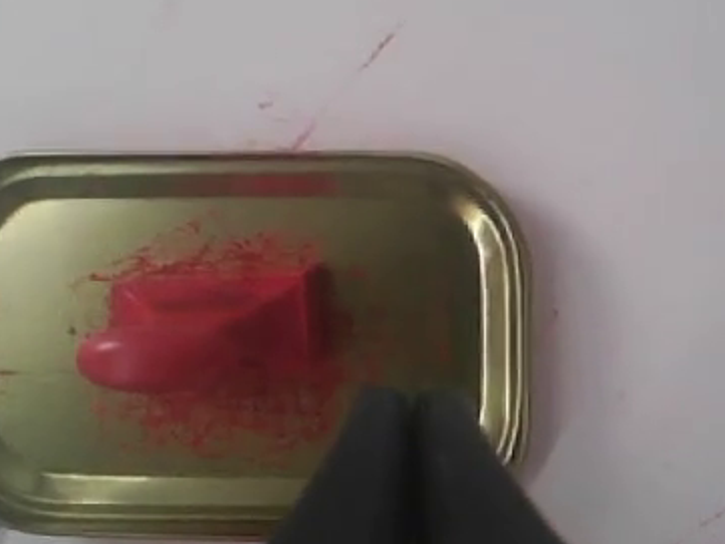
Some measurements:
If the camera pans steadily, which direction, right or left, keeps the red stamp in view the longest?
Left
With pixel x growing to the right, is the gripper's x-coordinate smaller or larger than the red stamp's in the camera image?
Larger
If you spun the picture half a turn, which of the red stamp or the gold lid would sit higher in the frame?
The red stamp
